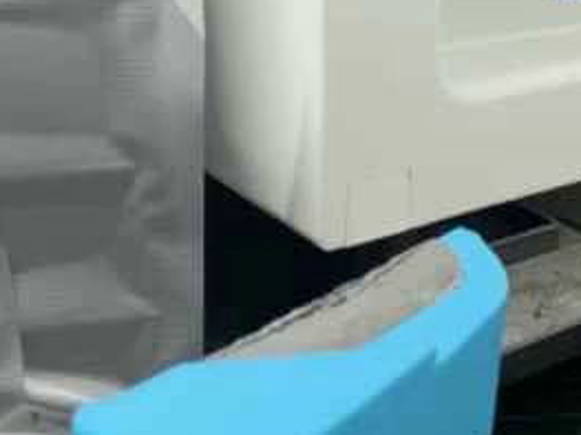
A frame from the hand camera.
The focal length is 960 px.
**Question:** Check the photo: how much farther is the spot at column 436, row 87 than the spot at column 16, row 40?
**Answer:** Roughly 3.8 cm.

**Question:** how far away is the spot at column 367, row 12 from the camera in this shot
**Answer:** The camera is 21.1 cm from the spot at column 367, row 12.

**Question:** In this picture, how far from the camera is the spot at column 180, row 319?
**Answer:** The depth is 22.3 cm.

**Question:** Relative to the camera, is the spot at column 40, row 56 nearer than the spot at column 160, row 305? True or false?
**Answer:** true

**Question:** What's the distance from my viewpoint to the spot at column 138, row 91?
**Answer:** Approximately 19.7 cm.

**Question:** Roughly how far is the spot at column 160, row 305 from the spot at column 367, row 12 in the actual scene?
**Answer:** Looks like 8.1 cm.

